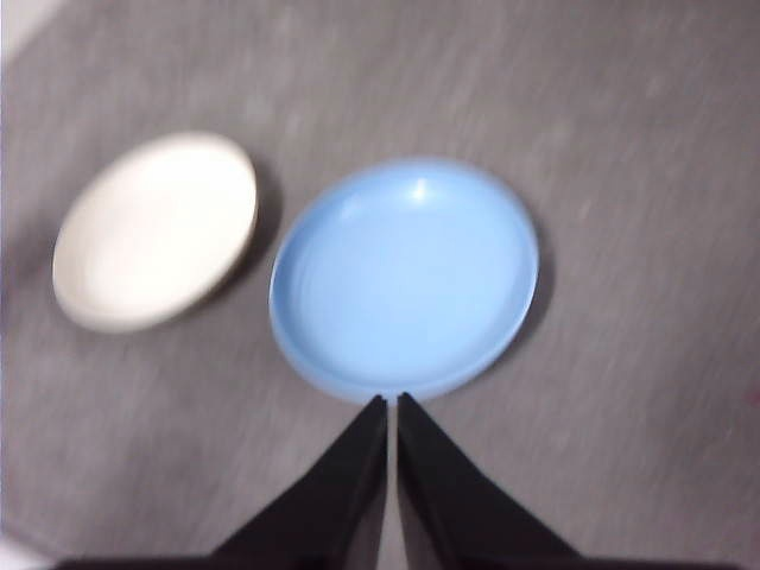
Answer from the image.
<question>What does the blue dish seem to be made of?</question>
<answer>Smooth, shiny plastic or ceramic</answer>
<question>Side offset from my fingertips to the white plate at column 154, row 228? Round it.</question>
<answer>9 inches left</answer>
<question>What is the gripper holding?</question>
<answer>Nothing</answer>
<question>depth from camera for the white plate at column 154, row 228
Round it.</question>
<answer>approximately 20 inches</answer>
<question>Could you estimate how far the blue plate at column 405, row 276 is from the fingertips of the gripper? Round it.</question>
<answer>approximately 11 inches</answer>
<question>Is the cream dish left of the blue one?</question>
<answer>Yes, it's on the left</answer>
